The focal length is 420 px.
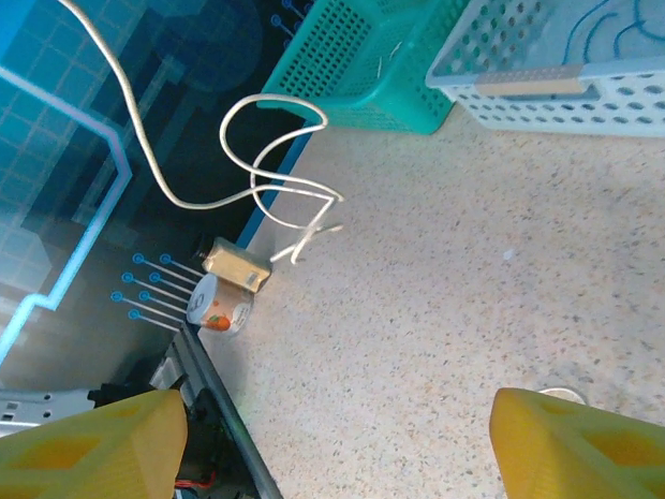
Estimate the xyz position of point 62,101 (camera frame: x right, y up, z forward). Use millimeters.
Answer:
(-387, 212, 597)

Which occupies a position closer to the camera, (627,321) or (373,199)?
(627,321)

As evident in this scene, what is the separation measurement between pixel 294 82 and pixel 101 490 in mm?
668

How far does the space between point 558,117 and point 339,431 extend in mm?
308

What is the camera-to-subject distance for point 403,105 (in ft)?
1.334

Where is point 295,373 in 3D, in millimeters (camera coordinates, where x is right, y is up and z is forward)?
(-40, -134, 449)

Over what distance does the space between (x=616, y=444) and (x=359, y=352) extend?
327 mm

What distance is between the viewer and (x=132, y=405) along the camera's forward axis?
3.27 inches

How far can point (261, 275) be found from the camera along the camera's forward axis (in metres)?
0.584

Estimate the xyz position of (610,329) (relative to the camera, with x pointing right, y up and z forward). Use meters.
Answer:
(0.164, -0.047, 0.245)

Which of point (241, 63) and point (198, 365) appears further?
point (241, 63)

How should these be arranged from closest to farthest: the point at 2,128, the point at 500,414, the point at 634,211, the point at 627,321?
the point at 500,414, the point at 627,321, the point at 634,211, the point at 2,128

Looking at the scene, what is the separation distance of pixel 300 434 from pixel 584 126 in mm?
354

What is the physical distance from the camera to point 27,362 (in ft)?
2.144

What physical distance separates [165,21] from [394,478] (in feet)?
2.224

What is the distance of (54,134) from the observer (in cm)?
60.1

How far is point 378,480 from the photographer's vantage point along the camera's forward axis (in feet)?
1.033

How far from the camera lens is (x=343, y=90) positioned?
663mm

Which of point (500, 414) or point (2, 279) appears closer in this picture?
point (500, 414)

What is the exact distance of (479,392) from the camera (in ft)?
0.942

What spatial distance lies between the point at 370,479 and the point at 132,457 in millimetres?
293

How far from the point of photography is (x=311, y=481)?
36.3 cm

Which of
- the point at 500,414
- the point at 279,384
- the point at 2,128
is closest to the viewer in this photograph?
the point at 500,414
